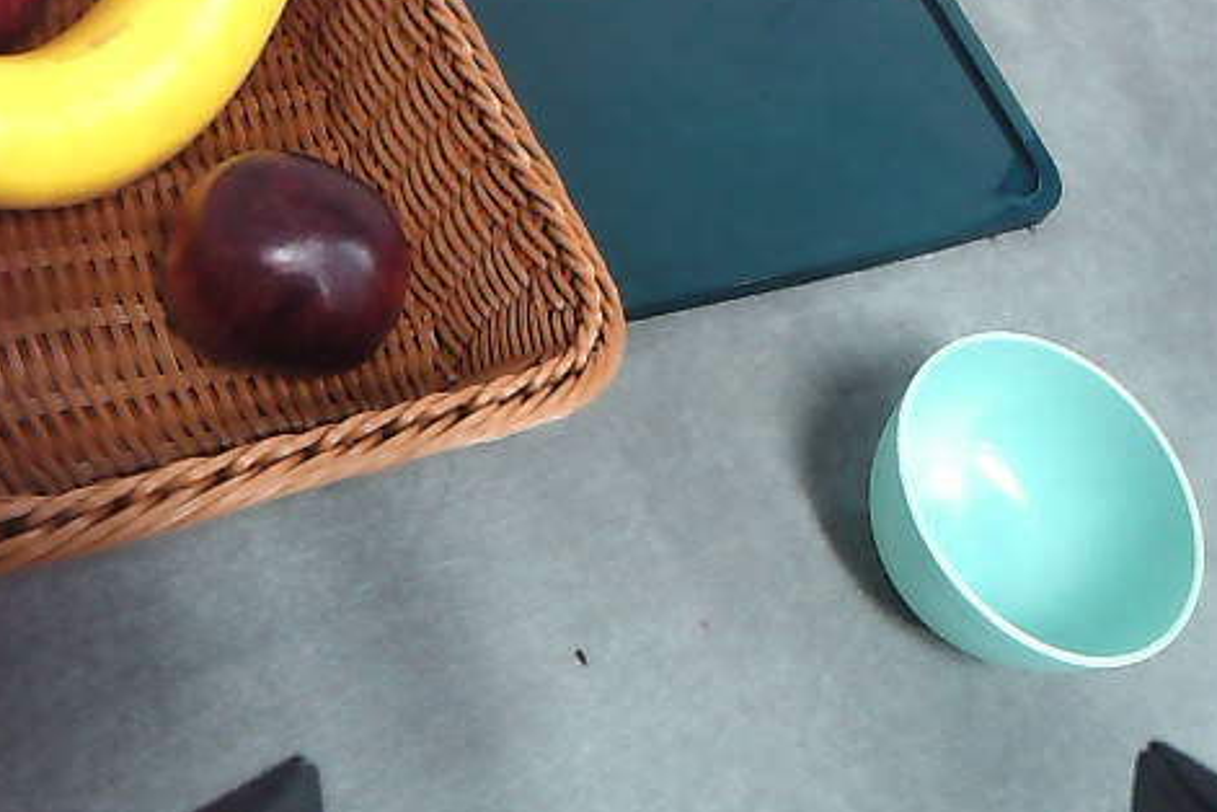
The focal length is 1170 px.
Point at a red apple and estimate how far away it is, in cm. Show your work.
Location: (285, 277)
Endpoints: (274, 365), (303, 158)
Apparent size = sqrt((303 - 274)^2 + (365 - 158)^2) = 209 px
Actual size ≈ 5.5 cm
Depth = focal length * actual size / apparent size = 1170 * 5.5 / 209 = 30.8 cm
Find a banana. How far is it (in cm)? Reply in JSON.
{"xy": [60, 122], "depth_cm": 30.2}
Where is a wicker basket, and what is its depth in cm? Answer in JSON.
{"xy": [60, 427], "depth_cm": 31.2}
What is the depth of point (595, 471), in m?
0.38
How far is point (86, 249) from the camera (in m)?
0.33
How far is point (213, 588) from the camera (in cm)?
31.9
